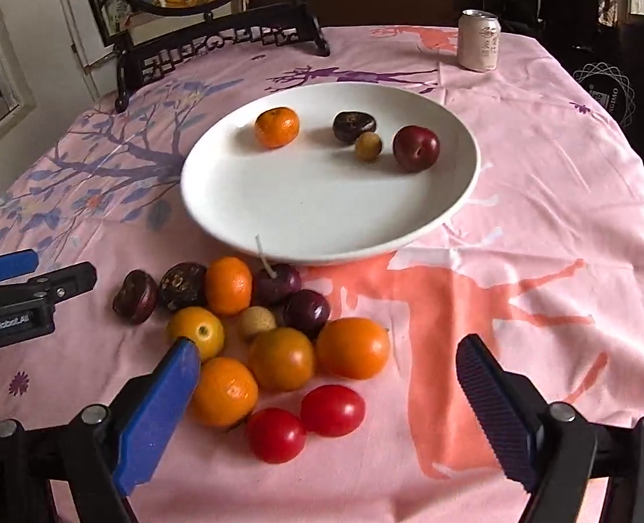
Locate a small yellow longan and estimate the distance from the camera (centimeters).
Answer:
[369, 147], 30.1 centimeters

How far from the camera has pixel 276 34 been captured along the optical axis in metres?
0.554

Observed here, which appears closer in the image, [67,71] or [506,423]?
[506,423]

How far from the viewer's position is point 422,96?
32.8 cm

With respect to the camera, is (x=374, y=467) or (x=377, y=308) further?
(x=377, y=308)

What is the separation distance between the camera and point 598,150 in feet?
0.944

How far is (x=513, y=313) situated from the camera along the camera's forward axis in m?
0.204

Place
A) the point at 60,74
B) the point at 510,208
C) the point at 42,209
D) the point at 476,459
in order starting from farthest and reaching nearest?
1. the point at 60,74
2. the point at 42,209
3. the point at 510,208
4. the point at 476,459

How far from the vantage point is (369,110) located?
35.7 cm

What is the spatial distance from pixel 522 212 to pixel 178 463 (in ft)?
0.987

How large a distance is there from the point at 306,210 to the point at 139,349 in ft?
0.540

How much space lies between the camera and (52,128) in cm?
106.6

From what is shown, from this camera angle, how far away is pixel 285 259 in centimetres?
21.5

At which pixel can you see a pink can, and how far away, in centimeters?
[478, 40], 40.5 centimeters

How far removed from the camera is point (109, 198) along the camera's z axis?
0.343 m

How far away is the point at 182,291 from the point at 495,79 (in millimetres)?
460

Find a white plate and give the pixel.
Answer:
(276, 207)

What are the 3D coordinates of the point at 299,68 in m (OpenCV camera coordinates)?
(-0.035, -0.295, 0.492)

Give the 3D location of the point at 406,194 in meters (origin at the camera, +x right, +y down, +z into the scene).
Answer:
(0.068, -0.054, 0.279)

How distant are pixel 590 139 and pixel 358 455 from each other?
39.1 cm

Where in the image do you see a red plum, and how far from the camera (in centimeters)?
(415, 147), 27.4 centimeters
